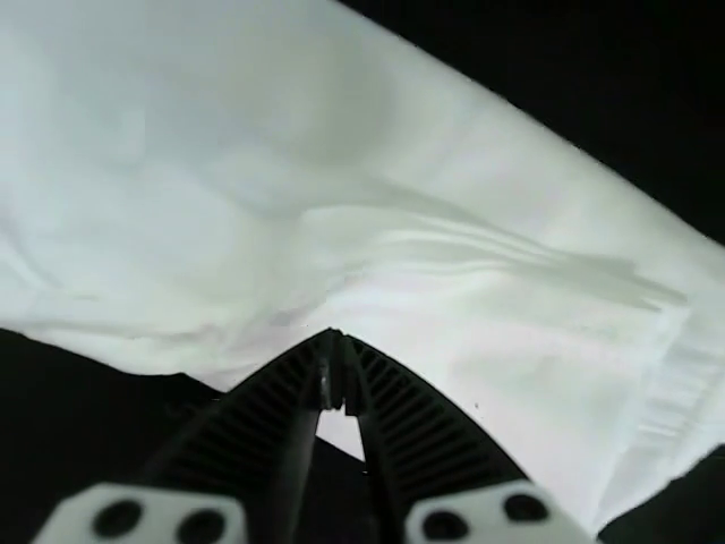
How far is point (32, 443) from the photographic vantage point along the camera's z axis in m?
0.186

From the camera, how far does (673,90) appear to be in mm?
159

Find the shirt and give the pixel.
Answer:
[341,170]

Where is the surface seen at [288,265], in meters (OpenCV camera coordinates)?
(-0.028, -0.002, 0.160)

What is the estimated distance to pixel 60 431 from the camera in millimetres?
185

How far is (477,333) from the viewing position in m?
0.171

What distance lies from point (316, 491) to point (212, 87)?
0.144 metres

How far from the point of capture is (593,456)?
191mm

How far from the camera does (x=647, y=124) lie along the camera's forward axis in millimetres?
162

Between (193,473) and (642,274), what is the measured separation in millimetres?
154

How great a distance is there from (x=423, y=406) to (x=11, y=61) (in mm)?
154

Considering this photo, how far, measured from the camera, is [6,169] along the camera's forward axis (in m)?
0.149

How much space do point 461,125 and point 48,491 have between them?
0.656ft

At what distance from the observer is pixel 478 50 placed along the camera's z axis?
155mm

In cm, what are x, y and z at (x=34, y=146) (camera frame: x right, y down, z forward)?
(-10.2, -3.7, 15.2)
